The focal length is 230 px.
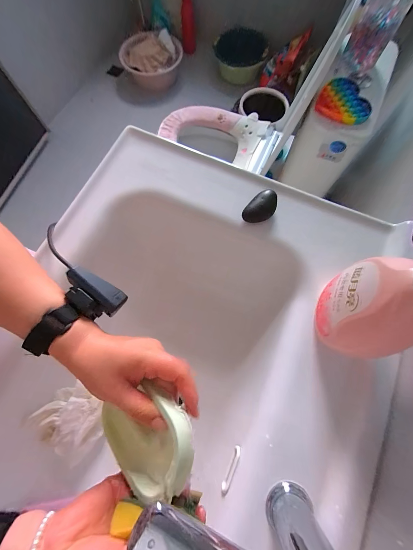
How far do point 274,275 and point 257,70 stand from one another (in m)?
2.010

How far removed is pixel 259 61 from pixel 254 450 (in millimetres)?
2147

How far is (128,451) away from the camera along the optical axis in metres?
0.247

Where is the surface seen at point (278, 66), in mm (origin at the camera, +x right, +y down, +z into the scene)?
(448, -1290, 1437)

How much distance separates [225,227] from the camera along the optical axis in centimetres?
37.4

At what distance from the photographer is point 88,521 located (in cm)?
20.3

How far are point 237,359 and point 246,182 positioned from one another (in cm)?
29.6

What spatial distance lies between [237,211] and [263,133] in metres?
0.817

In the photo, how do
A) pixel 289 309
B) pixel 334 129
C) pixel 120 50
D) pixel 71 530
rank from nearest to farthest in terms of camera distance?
pixel 71 530 < pixel 289 309 < pixel 334 129 < pixel 120 50

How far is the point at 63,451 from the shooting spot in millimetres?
363

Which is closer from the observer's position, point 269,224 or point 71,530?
point 71,530

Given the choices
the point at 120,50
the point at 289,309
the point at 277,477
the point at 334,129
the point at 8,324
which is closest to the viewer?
the point at 8,324

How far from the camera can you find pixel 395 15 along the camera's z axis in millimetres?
519

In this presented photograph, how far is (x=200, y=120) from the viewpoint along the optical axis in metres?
1.054

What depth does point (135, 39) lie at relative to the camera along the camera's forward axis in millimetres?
1596

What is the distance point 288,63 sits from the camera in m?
1.415

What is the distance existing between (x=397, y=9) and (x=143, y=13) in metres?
2.300

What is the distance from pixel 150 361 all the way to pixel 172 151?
0.343 meters

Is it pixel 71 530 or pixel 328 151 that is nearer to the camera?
pixel 71 530

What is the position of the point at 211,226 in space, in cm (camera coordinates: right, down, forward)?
(0.8, -8.0, 38.3)

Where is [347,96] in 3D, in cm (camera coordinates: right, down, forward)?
(32.7, -41.4, 53.8)

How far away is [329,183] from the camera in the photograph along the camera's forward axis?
2.141 ft

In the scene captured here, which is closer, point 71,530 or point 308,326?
point 71,530
